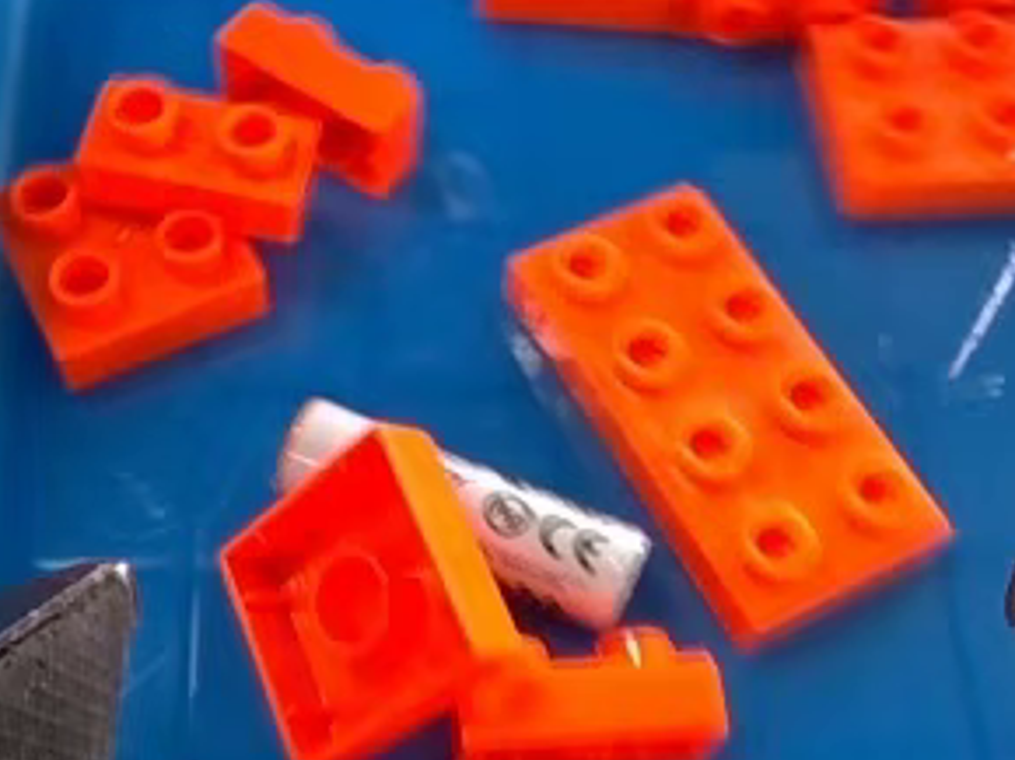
Confirm or deny: the orange brick seen at (x=789, y=509) is wider than 3 inches.
No.

Distance of the orange brick seen at (x=789, y=509) relative to the battery seen at (x=565, y=555), in inches?
About 1.2 inches.

How long is the orange brick seen at (x=789, y=509), as best you can tell, in inches?
About 2.5 inches.

